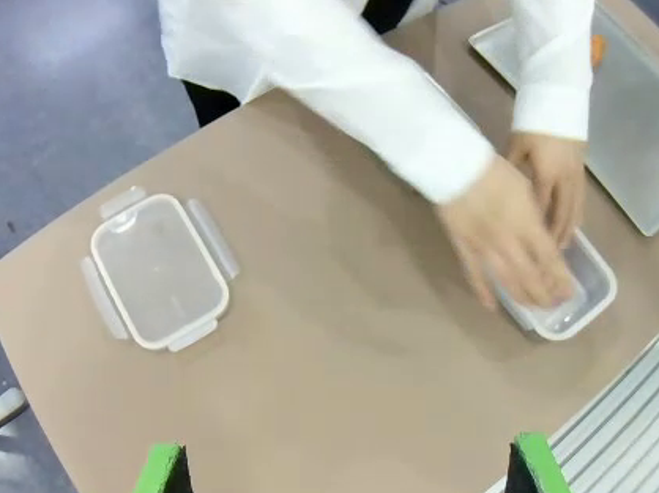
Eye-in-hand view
Q: In this image, is the spot at column 347, row 32 over 110 centimeters away from the camera?
A: No
Q: Which is at a greater distance from the camera, the spot at column 639, row 438 or the spot at column 16, row 104?
A: The spot at column 16, row 104
Q: For the spot at column 620, row 175 and the spot at column 70, row 71, whose distance to the camera is larger?
A: The spot at column 70, row 71
Q: Tell me the distance from the camera to the spot at column 579, row 300.
A: 68.7 centimeters
Q: depth from camera for the spot at column 114, row 150
A: 175.5 centimeters
Q: Any idea how far the spot at column 347, row 32 is from the spot at column 579, row 300?
A: 44.1 centimeters
